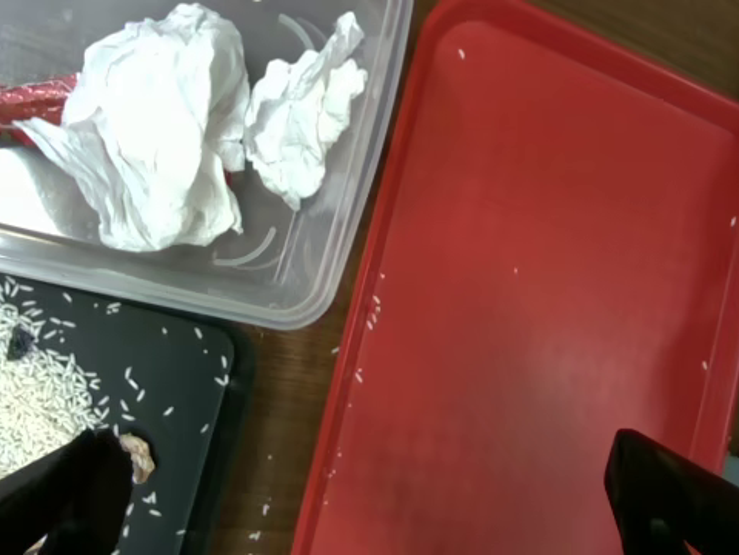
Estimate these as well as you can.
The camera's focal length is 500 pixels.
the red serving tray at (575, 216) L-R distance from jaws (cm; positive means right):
14.0
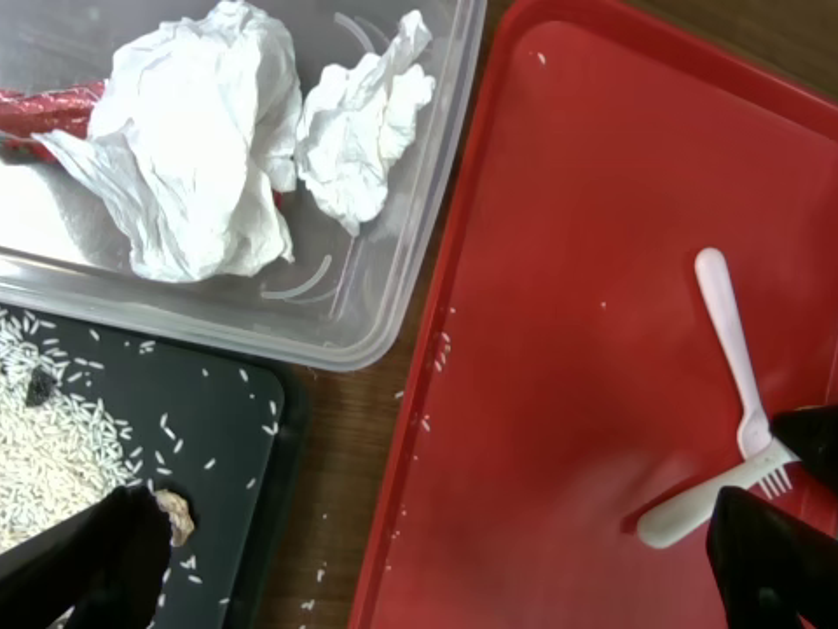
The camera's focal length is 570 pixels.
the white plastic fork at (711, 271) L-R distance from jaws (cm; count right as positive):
16.3
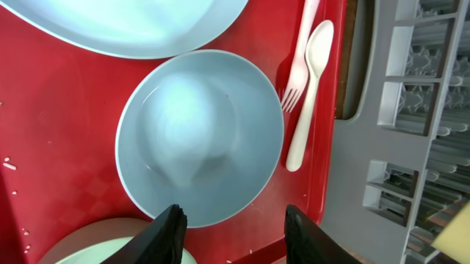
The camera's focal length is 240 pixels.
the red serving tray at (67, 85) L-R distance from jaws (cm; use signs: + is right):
-10.4
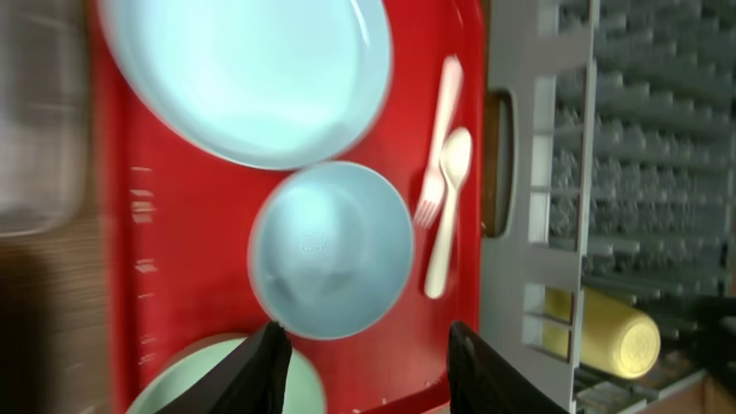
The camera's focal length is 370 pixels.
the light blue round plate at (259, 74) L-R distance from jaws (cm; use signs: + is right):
-7.6
